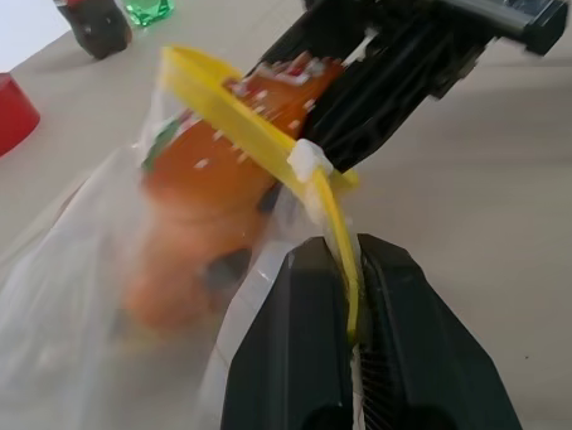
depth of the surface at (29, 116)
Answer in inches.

Roughly 18.4 inches.

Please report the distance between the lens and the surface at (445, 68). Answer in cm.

15.1 centimetres or so.

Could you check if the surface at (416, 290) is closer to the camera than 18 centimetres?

yes

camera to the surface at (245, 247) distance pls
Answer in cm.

Roughly 14.6 centimetres from the viewpoint.

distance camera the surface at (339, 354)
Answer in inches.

The camera is 2.5 inches from the surface at (339, 354).

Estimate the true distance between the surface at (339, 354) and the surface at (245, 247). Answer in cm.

approx 8.4 centimetres

